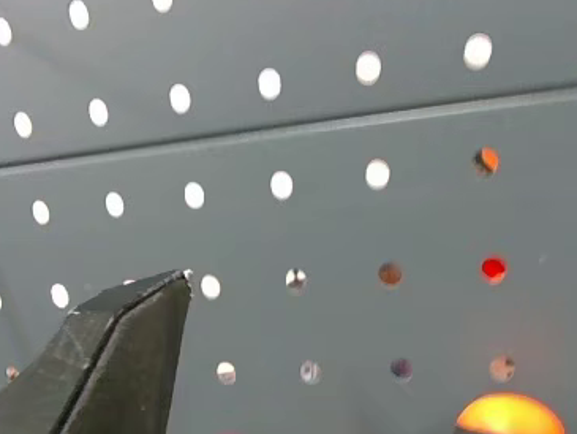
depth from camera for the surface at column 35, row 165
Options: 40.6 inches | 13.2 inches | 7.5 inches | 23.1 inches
7.5 inches
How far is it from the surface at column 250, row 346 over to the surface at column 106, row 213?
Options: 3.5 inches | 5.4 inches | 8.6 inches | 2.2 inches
2.2 inches
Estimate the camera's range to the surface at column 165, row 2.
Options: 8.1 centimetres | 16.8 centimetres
16.8 centimetres
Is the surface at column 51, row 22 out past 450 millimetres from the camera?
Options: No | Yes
No
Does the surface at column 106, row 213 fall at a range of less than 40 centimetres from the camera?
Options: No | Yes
Yes
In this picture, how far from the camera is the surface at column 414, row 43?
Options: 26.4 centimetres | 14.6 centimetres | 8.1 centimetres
14.6 centimetres
